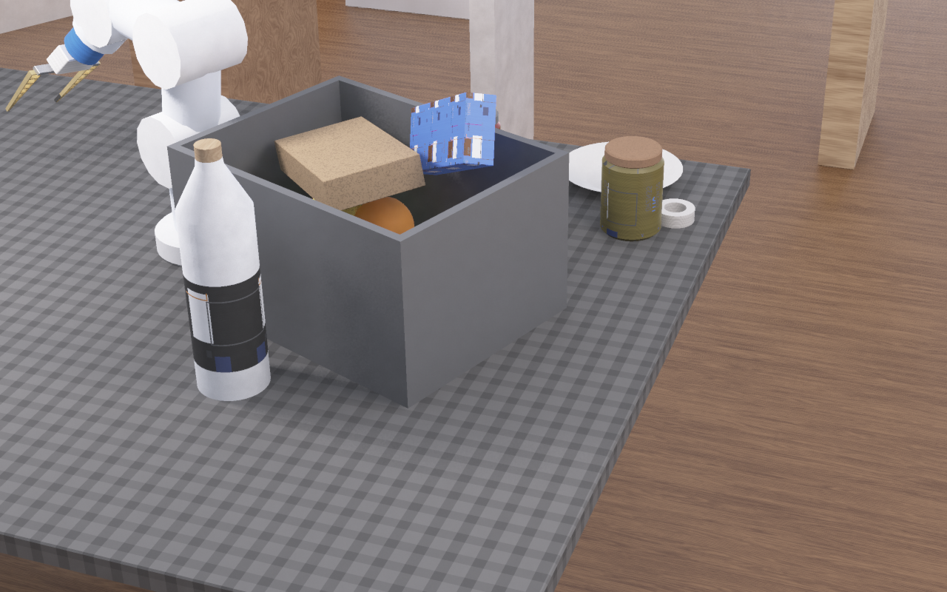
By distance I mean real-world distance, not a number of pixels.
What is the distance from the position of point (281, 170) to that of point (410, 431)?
0.487m

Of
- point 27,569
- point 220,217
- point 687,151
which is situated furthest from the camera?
point 687,151

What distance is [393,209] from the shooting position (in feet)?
6.394

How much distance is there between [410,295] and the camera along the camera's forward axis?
1.716m

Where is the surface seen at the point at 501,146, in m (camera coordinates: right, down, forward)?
(0.036, -0.188, 1.922)

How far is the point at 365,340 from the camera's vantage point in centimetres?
178.4

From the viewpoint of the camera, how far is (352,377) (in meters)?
1.831

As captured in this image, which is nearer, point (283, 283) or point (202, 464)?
point (202, 464)

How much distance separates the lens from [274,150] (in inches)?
79.98

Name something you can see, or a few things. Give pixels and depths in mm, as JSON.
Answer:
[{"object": "bottle", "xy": [222, 280], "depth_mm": 1721}]

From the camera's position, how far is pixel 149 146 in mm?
2035

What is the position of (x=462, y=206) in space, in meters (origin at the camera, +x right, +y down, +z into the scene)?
(-0.012, -0.103, 1.745)

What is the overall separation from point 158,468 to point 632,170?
2.536ft

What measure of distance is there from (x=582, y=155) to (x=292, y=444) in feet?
2.679

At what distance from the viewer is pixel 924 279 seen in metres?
3.302

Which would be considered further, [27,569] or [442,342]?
[27,569]

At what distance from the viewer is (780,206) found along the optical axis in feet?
11.865

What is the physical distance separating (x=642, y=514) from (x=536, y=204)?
93.1 centimetres
